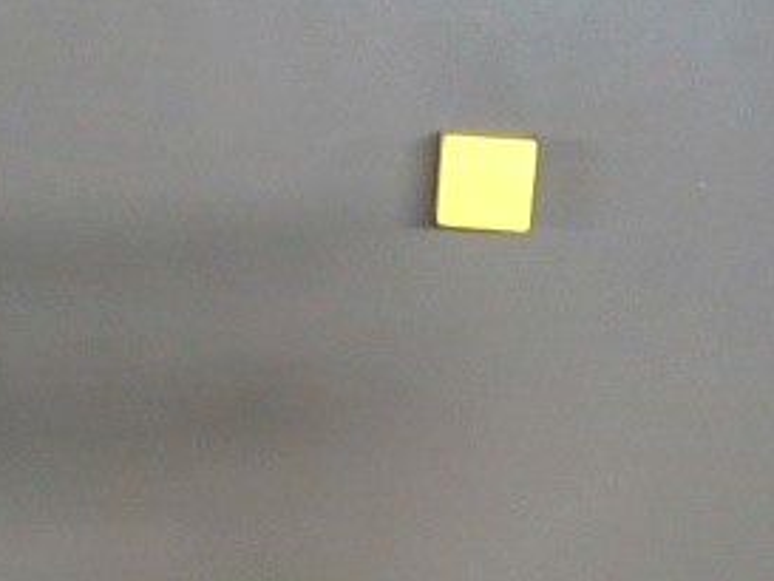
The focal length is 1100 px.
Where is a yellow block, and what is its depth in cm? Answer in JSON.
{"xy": [486, 168], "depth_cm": 58.1}
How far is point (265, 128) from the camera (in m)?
0.623
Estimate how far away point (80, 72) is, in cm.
61.8
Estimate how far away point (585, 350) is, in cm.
64.6
